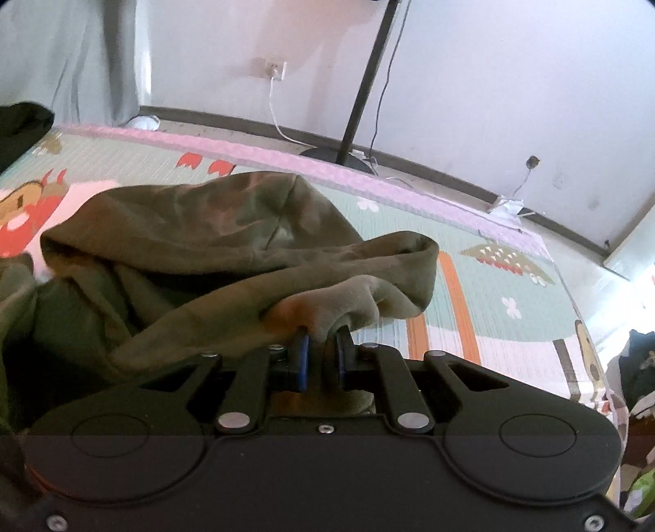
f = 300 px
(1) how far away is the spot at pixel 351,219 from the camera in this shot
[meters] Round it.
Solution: 0.35 m.
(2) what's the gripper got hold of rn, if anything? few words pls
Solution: a bunched-up piece of fabric
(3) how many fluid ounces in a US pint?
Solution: There are 16 US fluid ounces in a US pint.
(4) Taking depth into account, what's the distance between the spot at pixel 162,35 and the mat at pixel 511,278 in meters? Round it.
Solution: 1.44 m.
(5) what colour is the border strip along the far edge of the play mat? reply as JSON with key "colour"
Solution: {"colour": "pink"}
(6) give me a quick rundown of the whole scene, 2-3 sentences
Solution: A black gripper is at a crumpled dark olive cloth lying on a padded mat with cartoon prints. Behind it are a pale wall with a dark skirting strip, a white outlet with a cable plugged in, and a black pole on a round base. A grey curtain hangs at the top left, and some assorted items are piled at the right edge.
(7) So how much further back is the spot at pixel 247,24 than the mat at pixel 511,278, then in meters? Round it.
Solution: 0.50 m.
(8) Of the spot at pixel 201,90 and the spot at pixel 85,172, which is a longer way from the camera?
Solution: The spot at pixel 201,90.
